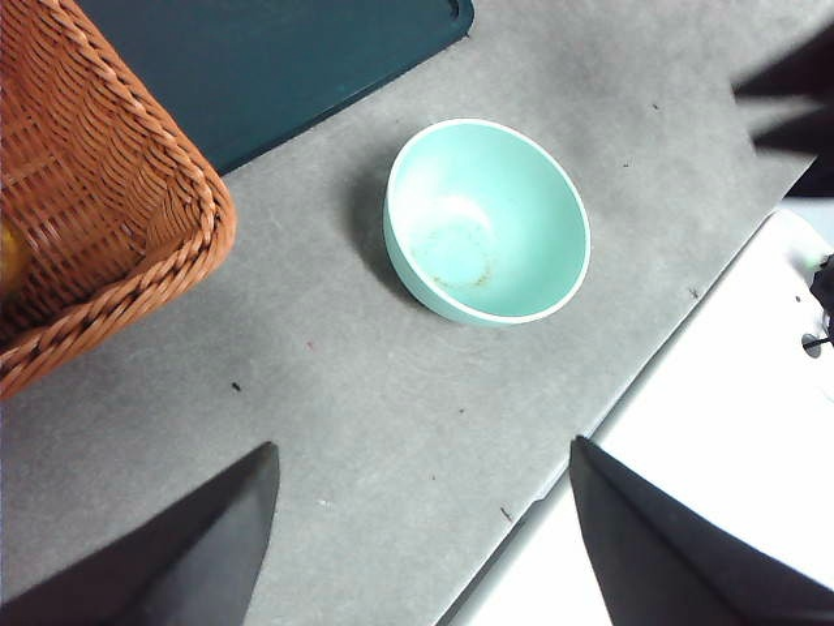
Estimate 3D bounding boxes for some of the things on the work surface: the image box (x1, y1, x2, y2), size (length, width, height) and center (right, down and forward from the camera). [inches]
- mint green bowl: [384, 119, 590, 326]; [4.8, 4.5, 2.2]; [1.3, -1.7, 13.5] in

